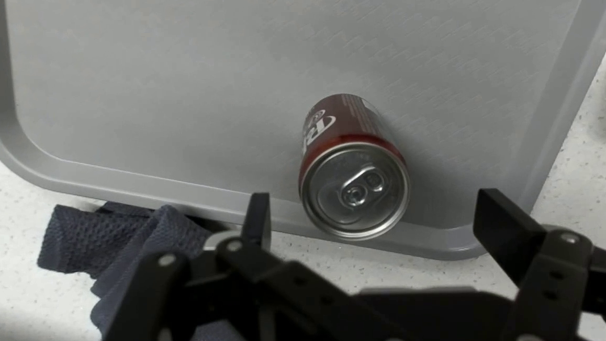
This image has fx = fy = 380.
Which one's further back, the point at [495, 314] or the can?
the can
